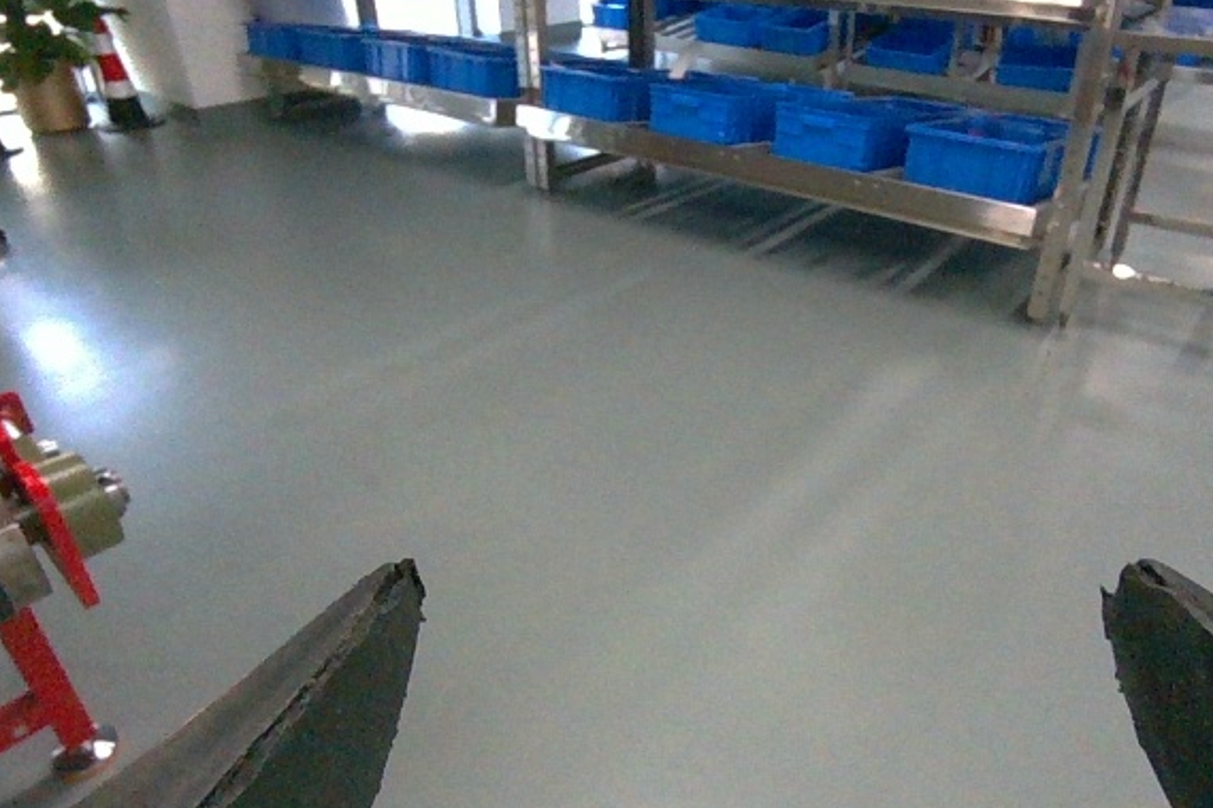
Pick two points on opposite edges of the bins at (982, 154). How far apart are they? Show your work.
True span ~ 40.9 cm
Endpoints: (906, 144), (1060, 166)
Apparent span = sqrt((1060 - 906)**2 + (166 - 144)**2) = 156 px
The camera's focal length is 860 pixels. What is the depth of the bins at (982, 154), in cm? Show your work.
Distance from the camera = focal length * true span / apparent span = 860 * 40.9 / 156 = 225.5 cm
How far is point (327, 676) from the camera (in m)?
0.077
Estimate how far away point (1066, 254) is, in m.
2.563
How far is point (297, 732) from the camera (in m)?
0.072
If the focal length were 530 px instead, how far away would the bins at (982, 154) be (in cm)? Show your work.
Distance from the camera = focal length * true span / apparent span = 530 * 40.9 / 156 = 139.0 cm
